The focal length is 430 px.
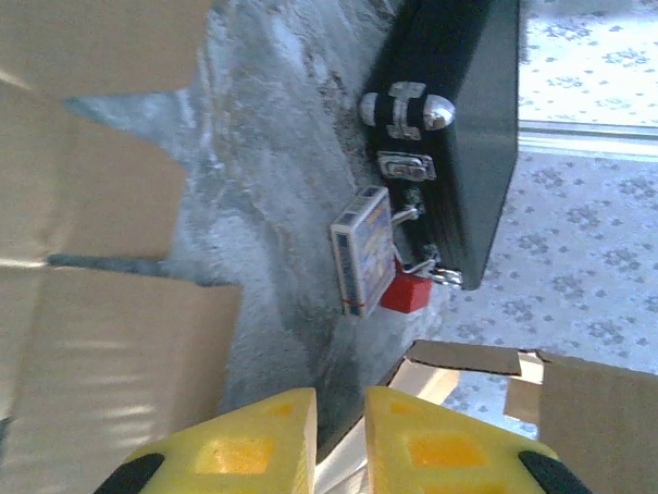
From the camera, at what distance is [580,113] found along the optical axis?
658 mm

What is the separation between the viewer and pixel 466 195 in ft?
1.111

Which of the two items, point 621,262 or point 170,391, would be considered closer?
point 170,391

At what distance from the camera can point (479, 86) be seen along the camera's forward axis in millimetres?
306

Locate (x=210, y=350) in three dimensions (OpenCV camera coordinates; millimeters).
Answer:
(-59, 52, 213)

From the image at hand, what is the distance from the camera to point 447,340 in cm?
75.2

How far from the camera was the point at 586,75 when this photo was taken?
0.558m

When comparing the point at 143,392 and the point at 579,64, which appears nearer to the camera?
the point at 143,392

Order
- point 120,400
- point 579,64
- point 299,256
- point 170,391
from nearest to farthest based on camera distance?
1. point 120,400
2. point 170,391
3. point 299,256
4. point 579,64

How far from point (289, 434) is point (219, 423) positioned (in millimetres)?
13

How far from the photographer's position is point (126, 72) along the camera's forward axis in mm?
149

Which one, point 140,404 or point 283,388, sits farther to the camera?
point 283,388

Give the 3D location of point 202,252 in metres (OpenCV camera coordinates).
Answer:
(-0.058, 0.003, 0.198)

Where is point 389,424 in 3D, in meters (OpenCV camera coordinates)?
(0.010, 0.030, 0.071)

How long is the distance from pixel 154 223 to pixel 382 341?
31.0 centimetres

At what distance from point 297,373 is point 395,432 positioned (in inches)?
9.41

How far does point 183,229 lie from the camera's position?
0.608 feet

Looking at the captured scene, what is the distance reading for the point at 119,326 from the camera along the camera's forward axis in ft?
0.536

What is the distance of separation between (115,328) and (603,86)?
0.662 metres

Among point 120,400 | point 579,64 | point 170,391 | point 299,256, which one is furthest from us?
point 579,64

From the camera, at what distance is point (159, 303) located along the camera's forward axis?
176 millimetres

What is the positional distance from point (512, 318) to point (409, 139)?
53.2cm

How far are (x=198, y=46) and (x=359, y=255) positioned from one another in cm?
17.3
